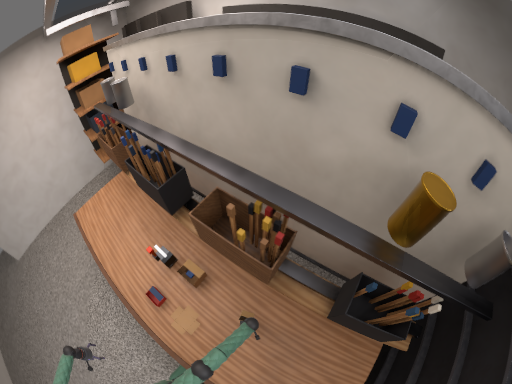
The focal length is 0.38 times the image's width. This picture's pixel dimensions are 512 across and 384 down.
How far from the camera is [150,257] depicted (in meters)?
1.344

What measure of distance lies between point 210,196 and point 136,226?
102.9 cm

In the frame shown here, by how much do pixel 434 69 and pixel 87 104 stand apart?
320.8cm

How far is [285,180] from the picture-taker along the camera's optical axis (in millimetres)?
1007

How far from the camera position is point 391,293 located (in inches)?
26.42

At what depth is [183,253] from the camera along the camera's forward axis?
1390 millimetres

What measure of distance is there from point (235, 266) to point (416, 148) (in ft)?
4.259

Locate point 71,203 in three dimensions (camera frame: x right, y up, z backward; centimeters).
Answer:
(-366.7, -22.9, -263.5)

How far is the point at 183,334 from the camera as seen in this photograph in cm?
99.5

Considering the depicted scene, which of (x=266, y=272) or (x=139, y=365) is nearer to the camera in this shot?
(x=266, y=272)

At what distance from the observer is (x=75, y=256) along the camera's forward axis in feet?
6.560

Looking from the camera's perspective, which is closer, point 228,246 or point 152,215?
point 228,246

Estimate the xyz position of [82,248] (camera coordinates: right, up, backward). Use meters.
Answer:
(-2.721, -0.886, -2.106)

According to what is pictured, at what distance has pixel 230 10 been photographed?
1.182 meters

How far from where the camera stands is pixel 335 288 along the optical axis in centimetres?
92.4

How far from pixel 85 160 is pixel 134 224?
8.897 feet

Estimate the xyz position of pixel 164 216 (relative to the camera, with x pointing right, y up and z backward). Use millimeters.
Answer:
(-817, -219, -1601)

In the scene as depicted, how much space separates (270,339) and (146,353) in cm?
159.8

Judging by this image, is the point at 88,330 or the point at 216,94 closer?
the point at 216,94

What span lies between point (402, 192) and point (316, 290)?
65.9cm

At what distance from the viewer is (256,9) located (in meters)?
1.088

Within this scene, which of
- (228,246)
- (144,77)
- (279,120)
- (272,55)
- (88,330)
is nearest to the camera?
(272,55)

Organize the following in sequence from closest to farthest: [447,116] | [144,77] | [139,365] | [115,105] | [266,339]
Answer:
[447,116] → [266,339] → [144,77] → [139,365] → [115,105]
